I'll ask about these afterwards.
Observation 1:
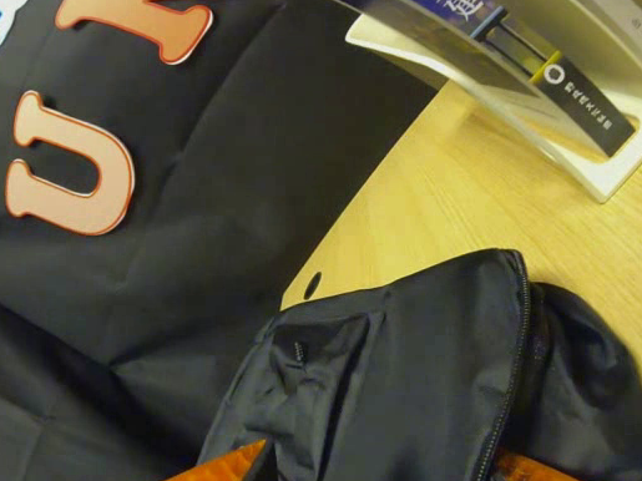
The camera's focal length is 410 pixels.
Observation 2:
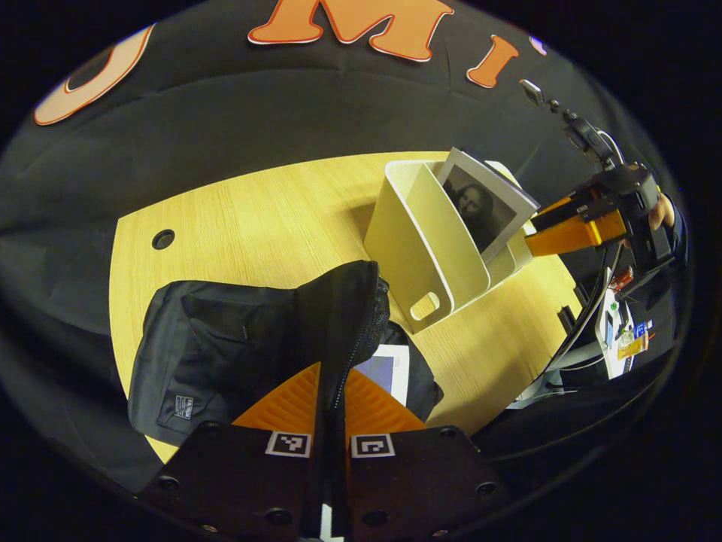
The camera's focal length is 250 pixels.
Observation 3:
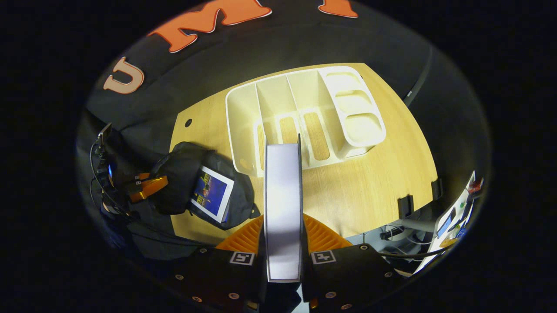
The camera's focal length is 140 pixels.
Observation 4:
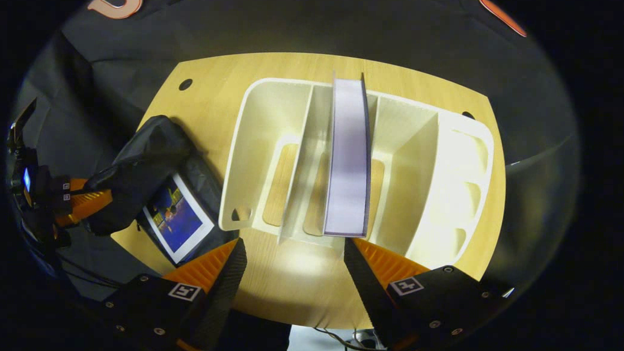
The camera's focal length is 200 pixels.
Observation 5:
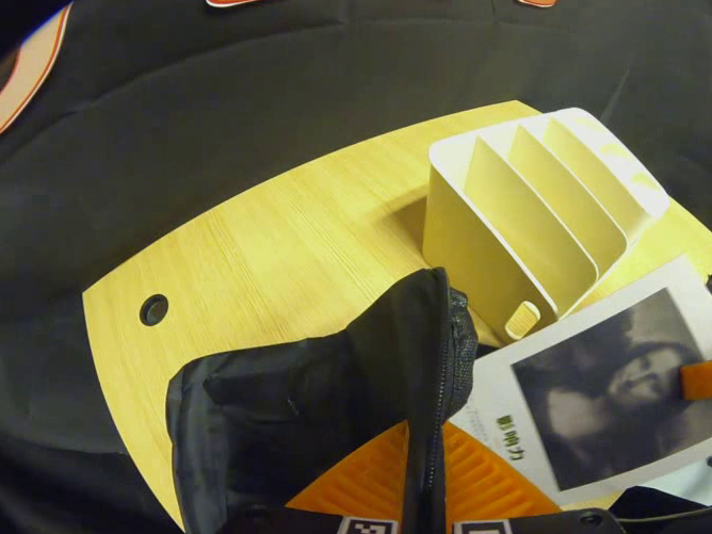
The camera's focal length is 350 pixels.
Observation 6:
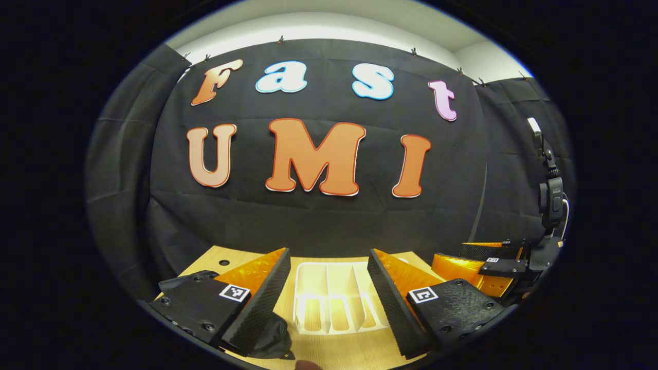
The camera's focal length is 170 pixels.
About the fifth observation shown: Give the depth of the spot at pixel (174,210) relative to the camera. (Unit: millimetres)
538mm
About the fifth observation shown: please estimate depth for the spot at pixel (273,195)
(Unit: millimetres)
593mm
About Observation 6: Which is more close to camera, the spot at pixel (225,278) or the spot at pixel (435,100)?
the spot at pixel (225,278)
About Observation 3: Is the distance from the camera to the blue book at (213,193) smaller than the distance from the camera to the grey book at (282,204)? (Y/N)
N
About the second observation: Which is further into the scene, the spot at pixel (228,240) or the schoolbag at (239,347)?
the spot at pixel (228,240)
